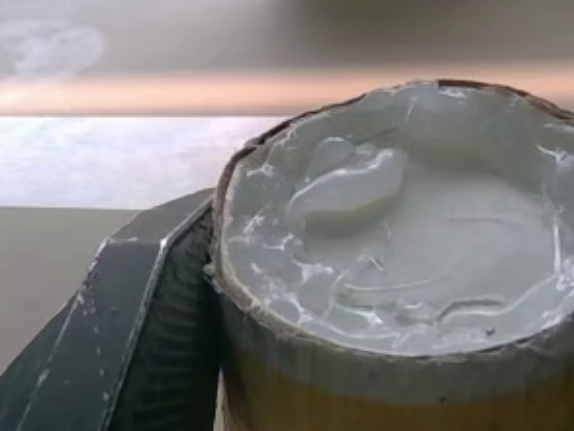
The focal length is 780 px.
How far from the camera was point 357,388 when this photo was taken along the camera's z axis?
7.6 centimetres

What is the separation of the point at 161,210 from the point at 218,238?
0.011 meters

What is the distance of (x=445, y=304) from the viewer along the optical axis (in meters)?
0.079

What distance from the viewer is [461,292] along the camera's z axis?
80 mm

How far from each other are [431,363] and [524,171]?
0.111 ft

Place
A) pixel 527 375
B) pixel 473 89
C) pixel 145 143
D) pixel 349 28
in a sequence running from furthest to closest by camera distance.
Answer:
pixel 349 28 > pixel 145 143 > pixel 473 89 > pixel 527 375

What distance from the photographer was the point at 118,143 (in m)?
0.296

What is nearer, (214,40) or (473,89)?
(473,89)

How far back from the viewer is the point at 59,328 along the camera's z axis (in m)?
0.074

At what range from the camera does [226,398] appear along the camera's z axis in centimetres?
9.5

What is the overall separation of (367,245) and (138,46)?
1.025 feet

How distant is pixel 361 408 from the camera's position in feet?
0.251

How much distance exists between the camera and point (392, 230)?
0.299 feet

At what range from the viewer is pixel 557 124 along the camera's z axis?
98 mm

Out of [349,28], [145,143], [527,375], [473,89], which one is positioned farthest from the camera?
[349,28]

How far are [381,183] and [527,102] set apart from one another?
24 millimetres

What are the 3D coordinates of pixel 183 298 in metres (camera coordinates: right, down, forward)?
(-0.011, 0.009, 0.083)

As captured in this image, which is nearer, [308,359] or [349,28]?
[308,359]

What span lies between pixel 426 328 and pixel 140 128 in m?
0.243

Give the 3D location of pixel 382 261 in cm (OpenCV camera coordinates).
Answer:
(1.1, 0.5, 8.7)

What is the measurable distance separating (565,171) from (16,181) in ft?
0.764

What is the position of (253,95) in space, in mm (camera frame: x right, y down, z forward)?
(-13, -49, 315)

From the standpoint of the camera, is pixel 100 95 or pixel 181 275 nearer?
pixel 181 275
